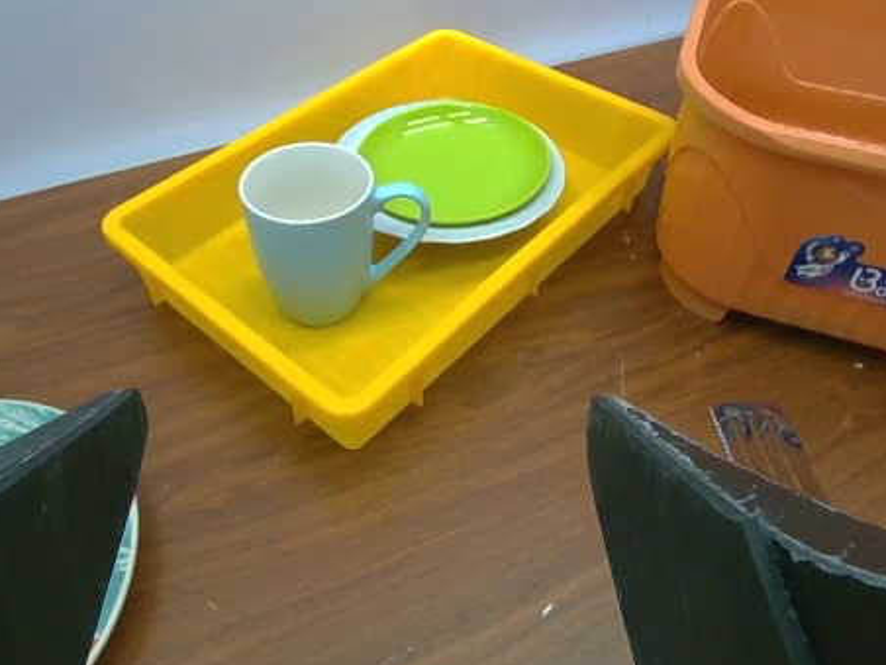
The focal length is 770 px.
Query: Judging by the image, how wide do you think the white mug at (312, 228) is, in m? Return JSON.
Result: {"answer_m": 0.113}
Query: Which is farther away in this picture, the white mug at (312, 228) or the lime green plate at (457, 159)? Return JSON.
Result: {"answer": "lime green plate"}
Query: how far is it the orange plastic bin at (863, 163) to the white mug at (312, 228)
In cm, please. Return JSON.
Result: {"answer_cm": 29.5}
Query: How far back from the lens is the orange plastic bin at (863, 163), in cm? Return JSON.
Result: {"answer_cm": 38.5}
